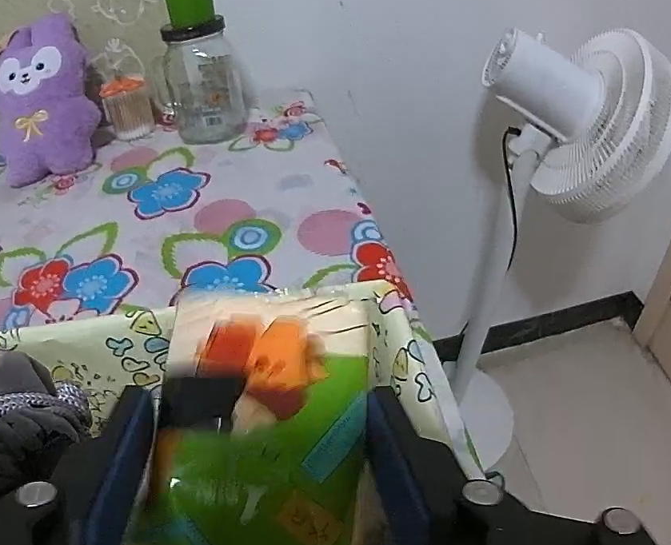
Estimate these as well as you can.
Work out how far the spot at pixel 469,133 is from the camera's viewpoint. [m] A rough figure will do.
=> 0.77 m
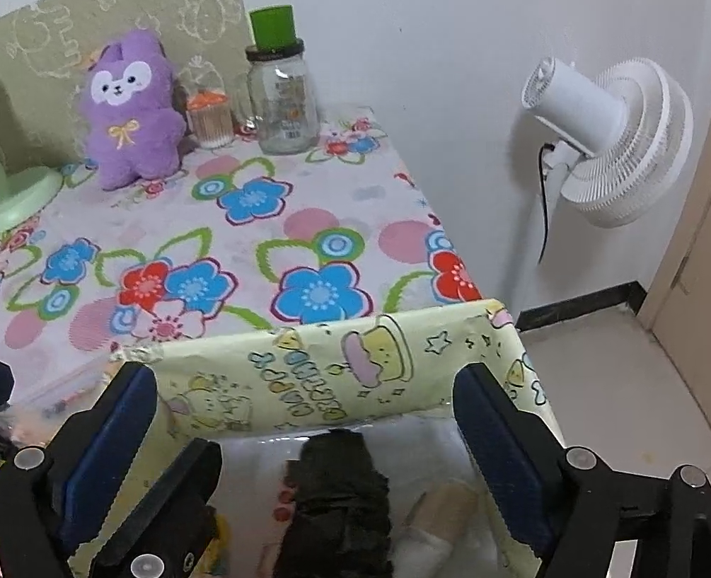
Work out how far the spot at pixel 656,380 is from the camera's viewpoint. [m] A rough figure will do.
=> 1.04 m
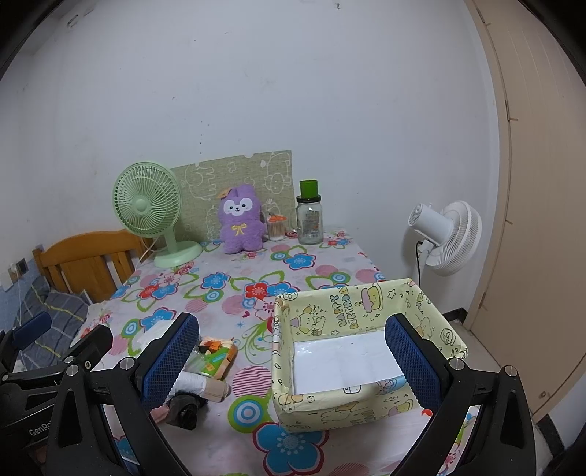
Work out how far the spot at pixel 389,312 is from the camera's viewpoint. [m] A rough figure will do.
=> 0.30 m
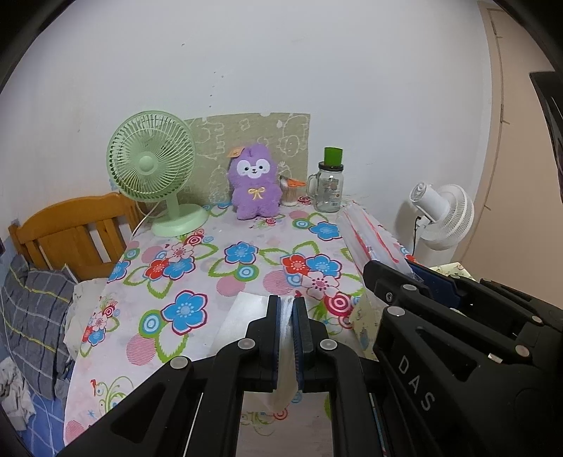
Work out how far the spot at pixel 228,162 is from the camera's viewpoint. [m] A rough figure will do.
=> 0.62 m
